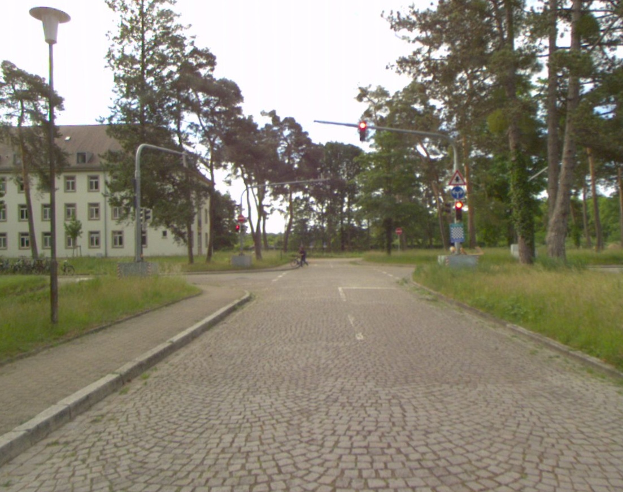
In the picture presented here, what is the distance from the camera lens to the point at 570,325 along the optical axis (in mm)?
8516

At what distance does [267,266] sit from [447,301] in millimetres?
27593

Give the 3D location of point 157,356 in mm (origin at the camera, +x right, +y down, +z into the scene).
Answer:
(-2383, 1712, 7937)

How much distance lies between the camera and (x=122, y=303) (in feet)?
42.2

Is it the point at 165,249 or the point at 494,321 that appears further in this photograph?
the point at 165,249

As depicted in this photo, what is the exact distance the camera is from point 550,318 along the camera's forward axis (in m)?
9.39

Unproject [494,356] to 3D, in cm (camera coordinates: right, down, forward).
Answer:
(283, 170, 792)

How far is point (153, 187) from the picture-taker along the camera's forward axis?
35.8 metres

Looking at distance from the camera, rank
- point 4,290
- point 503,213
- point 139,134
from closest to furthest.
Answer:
point 4,290 < point 139,134 < point 503,213

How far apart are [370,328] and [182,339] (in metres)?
3.70

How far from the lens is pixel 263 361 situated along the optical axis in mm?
7778

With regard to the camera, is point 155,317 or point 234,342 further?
point 155,317

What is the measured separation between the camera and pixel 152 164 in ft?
118

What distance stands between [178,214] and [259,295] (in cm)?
1788

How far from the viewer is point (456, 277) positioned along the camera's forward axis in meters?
18.9

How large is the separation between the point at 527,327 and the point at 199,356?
6136 millimetres

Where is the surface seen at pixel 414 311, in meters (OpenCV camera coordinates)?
(2.71, 1.72, 13.45)

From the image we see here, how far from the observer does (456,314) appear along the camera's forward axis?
13165 millimetres

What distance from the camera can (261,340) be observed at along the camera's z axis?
31.6 ft

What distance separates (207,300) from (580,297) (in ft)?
34.9

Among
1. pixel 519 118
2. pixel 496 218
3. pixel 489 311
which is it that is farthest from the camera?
pixel 496 218

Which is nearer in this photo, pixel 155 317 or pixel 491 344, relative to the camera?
pixel 491 344

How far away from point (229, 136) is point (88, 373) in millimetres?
35679
